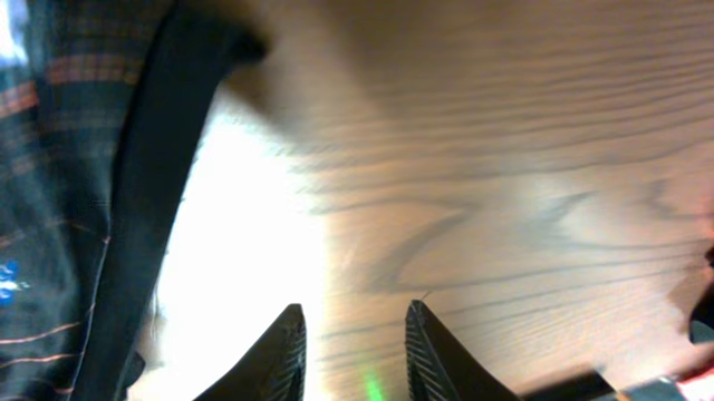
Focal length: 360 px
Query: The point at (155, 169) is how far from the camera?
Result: Maybe 12.1 cm.
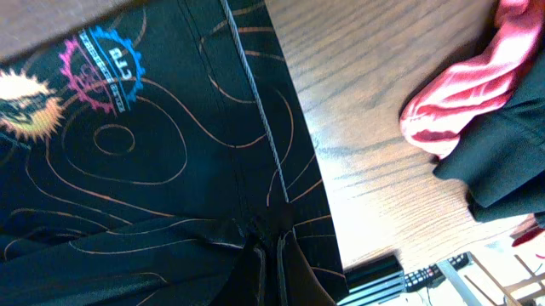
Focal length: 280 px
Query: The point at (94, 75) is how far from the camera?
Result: Maybe 16.1 cm.
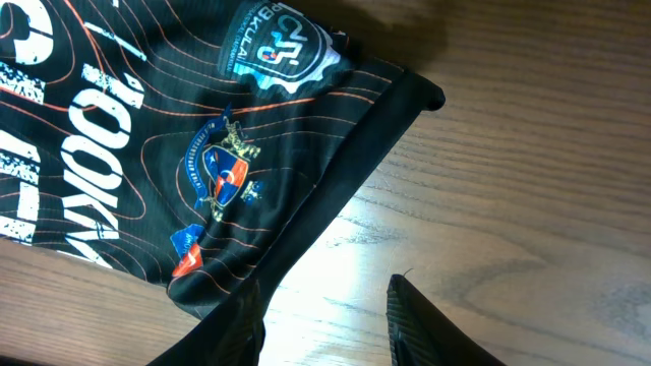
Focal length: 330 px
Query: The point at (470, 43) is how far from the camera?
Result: Maybe 14.5 cm.
